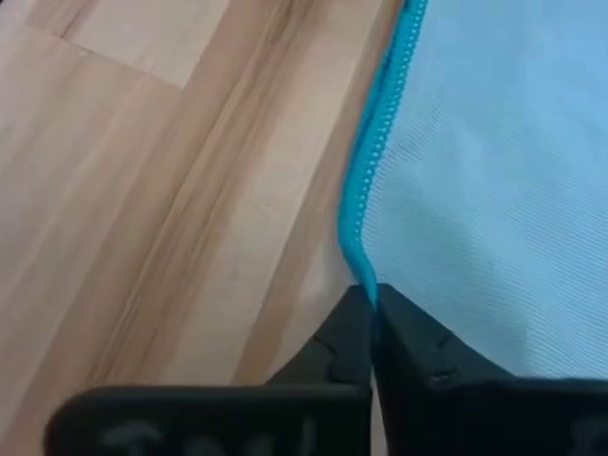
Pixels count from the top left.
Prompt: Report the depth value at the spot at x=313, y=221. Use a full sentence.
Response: The z-distance from the camera to the spot at x=313, y=221 is 115 mm.

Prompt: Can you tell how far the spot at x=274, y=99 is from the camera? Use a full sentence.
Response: The spot at x=274, y=99 is at a depth of 121 mm.

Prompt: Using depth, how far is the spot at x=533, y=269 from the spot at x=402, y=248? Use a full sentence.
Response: From the spot at x=533, y=269 to the spot at x=402, y=248 it is 42 mm.

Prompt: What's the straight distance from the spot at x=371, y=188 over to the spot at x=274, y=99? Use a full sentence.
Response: The 3D distance between the spot at x=371, y=188 and the spot at x=274, y=99 comes to 39 mm.

